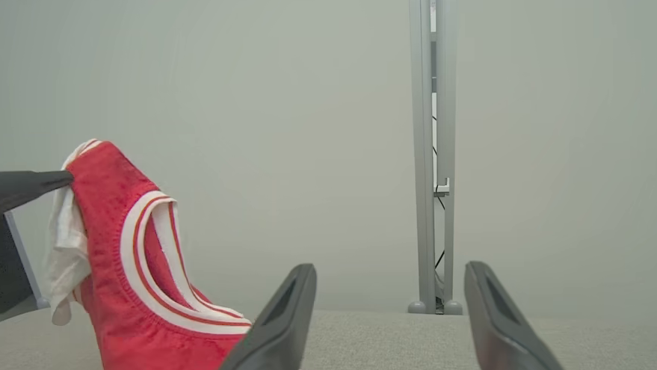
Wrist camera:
Work out how much farther point <16, 278> lies from the camera than point <371, 169> does. Reply in plain English.
by 95.0 cm
Along the viewing direction, how far away is point <152, 139>? Reply in plain English.
About 82.3 cm.
Range to point <520, 350>? Reply in plain English.
Looks like 6.5 cm.
